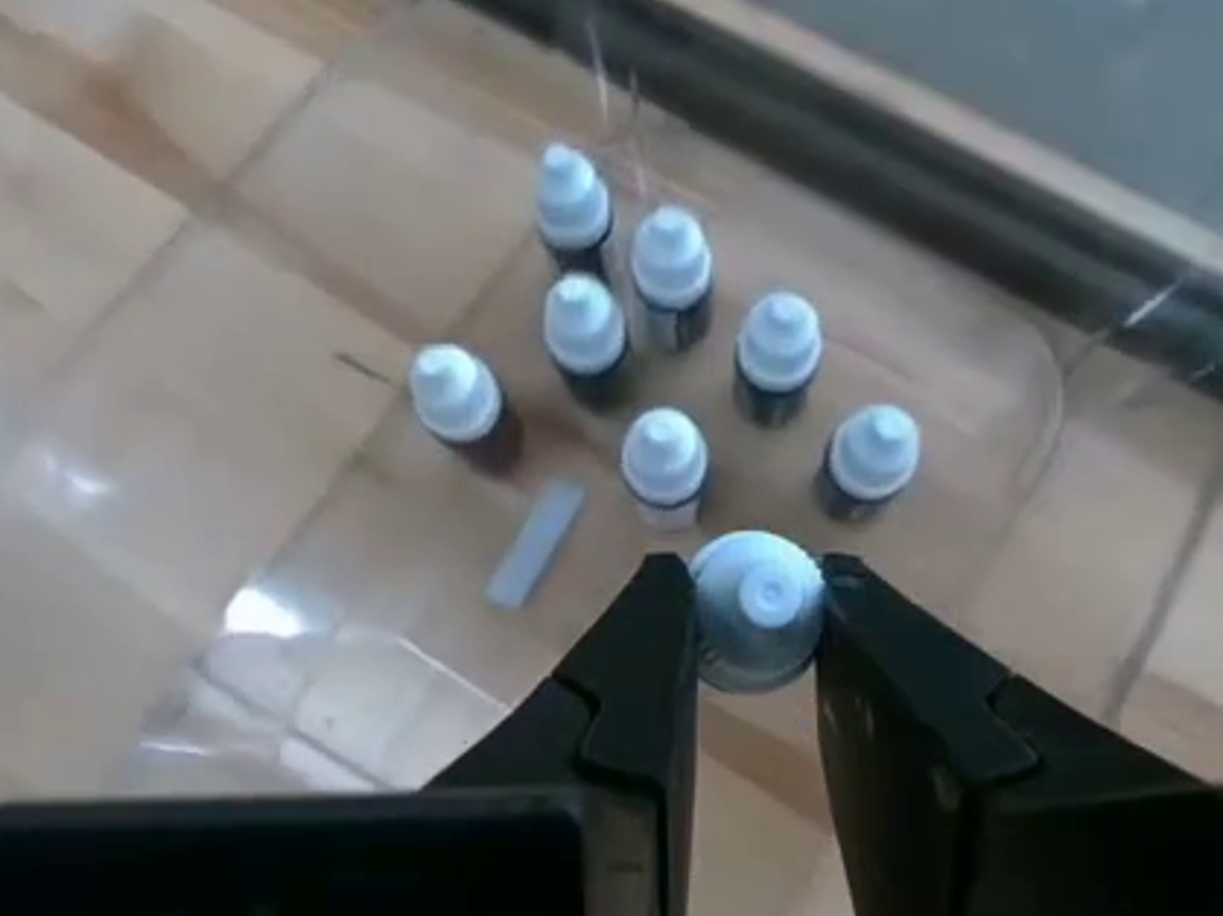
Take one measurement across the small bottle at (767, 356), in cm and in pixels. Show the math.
True span ≈ 1.9 cm
Opposite edges: (735, 346), (816, 373)
Apparent span = √((816 - 735)² + (373 - 346)²) = 85 px
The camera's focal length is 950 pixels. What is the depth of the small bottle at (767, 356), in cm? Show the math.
Distance = focal length · true span / apparent span = 950 · 1.9 / 85 = 21.2 cm
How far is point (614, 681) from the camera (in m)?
0.07
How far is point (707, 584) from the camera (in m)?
0.10
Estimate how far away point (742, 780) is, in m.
0.21
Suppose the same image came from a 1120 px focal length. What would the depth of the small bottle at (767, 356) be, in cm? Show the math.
Distance = focal length · true span / apparent span = 1120 · 1.9 / 85 = 25.0 cm
